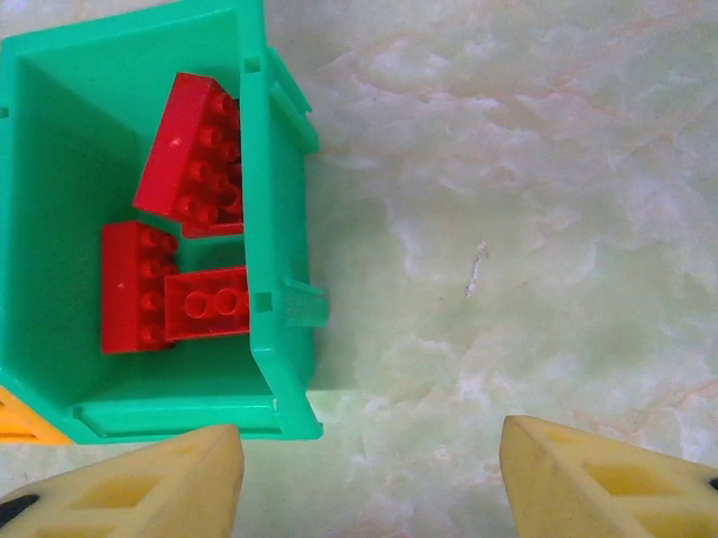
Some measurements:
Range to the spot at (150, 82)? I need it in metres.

0.207 metres

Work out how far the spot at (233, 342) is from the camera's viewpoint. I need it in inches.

9.0 inches

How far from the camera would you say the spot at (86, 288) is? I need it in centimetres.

20.7 centimetres

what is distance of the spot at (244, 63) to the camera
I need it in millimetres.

163 millimetres

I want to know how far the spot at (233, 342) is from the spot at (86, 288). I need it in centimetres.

7.4 centimetres

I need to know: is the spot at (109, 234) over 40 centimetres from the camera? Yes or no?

no

